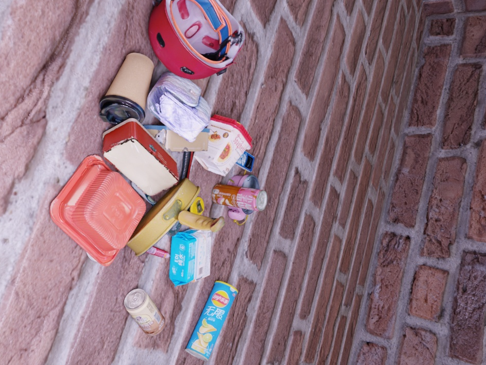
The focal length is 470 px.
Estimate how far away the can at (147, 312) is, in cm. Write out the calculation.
Opposite edges: (128, 292), (160, 332)
Actual size parallel to the image plane ≈ 11.8 cm
Size in pixels = √((160 - 128)² + (332 - 292)²) = 51 px
Distance from the camera = focal length × actual size / size in pixels = 470 × 11.8 / 51 = 108.7 cm
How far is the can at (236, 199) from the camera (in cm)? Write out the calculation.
Opposite edges: (211, 193), (267, 201)
Actual size parallel to the image plane ≈ 15.3 cm
Size in pixels = √((267 - 211)² + (201 - 193)²) = 57 px
Distance from the camera = focal length × actual size / size in pixels = 470 × 15.3 / 57 = 126.2 cm
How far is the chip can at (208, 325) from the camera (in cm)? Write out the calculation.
Opposite edges: (228, 283), (195, 357)
Actual size parallel to the image plane ≈ 22.4 cm
Size in pixels = √((228 - 195)² + (357 - 283)²) = 81 px
Distance from the camera = focal length × actual size / size in pixels = 470 × 22.4 / 81 = 130.0 cm
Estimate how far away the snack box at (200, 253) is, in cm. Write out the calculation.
Opposite edges: (201, 230), (204, 277)
Actual size parallel to the image plane ≈ 12.7 cm
Size in pixels = √((204 - 201)² + (277 - 230)²) = 47 px
Distance from the camera = focal length × actual size / size in pixels = 470 × 12.7 / 47 = 127.0 cm
